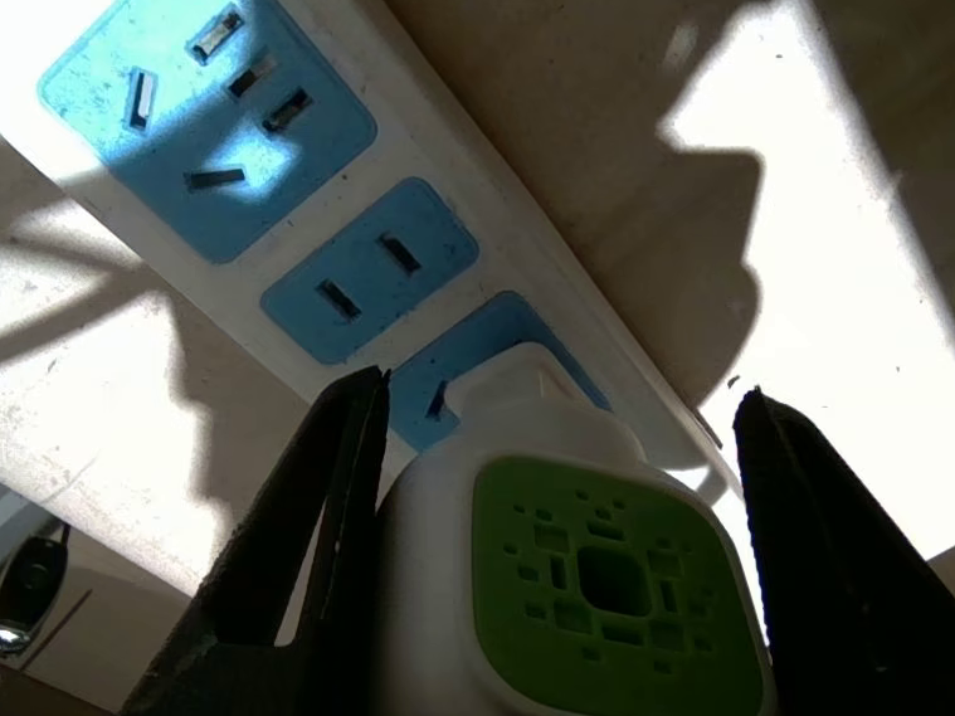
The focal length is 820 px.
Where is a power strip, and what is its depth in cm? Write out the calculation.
Location: (373, 273)
Opposite edges: (285, 380), (490, 147)
Span in the image = √((490 − 285)² + (380 − 147)²) = 310 px
Physical span ≈ 5.2 cm
Depth = focal length × physical span ÷ span in the image = 820 × 5.2 ÷ 310 = 13.8 cm
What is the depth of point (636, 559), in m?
0.092
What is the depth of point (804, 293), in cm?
18.0
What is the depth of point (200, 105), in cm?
11.4
